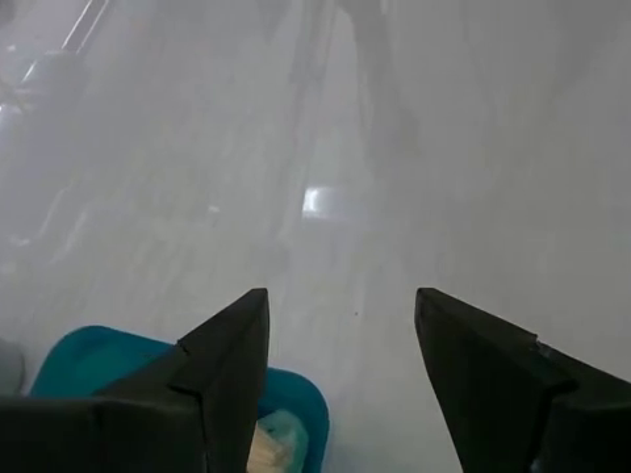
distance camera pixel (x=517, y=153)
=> That's 30.5 cm.
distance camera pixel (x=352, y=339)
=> That's 24.8 cm.
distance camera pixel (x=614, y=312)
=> That's 24.7 cm.
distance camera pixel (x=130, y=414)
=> That's 3.8 cm.
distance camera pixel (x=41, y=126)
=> That's 34.9 cm.
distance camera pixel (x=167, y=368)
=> That's 6.4 cm.
